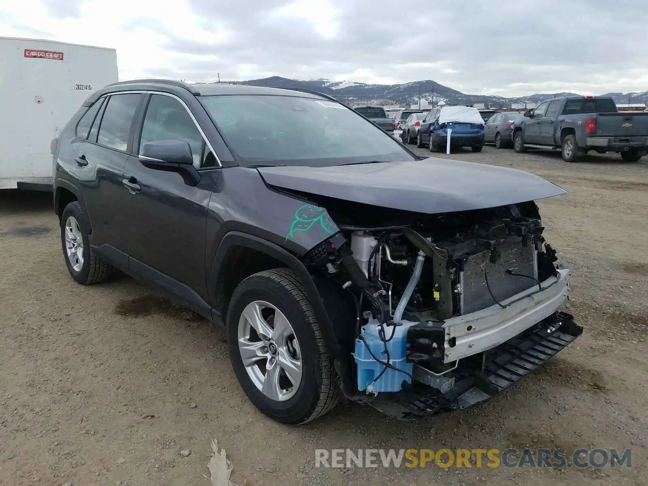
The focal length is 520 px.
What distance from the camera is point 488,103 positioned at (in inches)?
2557

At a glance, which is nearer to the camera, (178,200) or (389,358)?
(389,358)

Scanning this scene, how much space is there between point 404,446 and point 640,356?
204 centimetres

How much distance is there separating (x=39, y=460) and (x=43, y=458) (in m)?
0.02

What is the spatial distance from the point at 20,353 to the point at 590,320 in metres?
4.45

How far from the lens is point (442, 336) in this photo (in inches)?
94.5

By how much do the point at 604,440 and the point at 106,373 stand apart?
3.11m

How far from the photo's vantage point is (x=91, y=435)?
9.45 feet

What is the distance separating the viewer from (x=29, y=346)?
3.92m

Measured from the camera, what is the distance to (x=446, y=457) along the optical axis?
274 centimetres

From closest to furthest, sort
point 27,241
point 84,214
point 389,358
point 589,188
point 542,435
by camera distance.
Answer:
1. point 389,358
2. point 542,435
3. point 84,214
4. point 27,241
5. point 589,188

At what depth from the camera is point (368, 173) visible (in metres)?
3.04

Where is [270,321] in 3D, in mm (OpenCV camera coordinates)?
(-309, 455, 3016)

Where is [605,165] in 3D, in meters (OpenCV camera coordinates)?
(7.87, -2.18, 14.52)

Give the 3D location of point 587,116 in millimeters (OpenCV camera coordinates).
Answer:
(7139, -3435, 14055)

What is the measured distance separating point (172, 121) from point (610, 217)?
705cm

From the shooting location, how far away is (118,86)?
4.65 meters

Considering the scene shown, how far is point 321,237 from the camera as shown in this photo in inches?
101

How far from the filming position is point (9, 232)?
24.4 feet

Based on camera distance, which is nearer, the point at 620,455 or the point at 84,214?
the point at 620,455

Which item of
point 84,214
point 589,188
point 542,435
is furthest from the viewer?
point 589,188

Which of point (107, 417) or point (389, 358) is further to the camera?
point (107, 417)

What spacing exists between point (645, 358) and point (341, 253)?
2580mm
